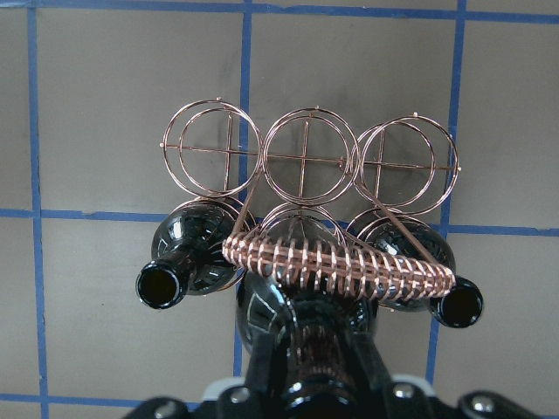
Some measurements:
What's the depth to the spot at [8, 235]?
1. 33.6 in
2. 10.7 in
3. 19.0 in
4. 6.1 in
3
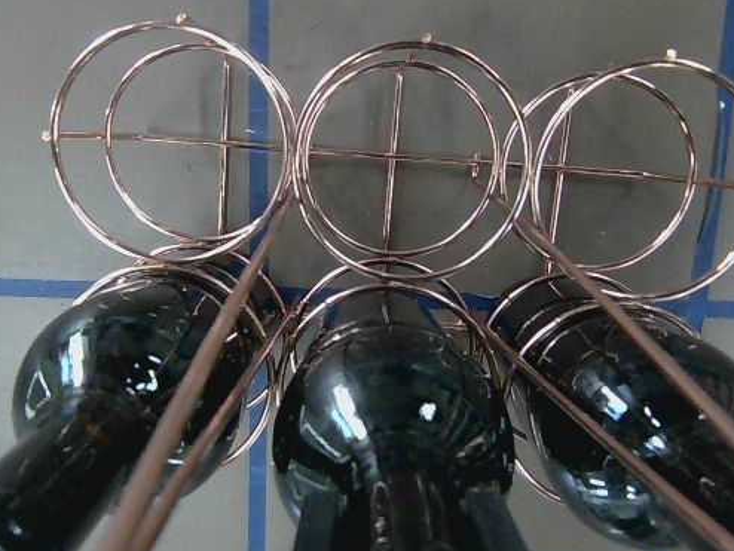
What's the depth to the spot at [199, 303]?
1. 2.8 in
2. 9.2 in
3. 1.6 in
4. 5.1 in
2
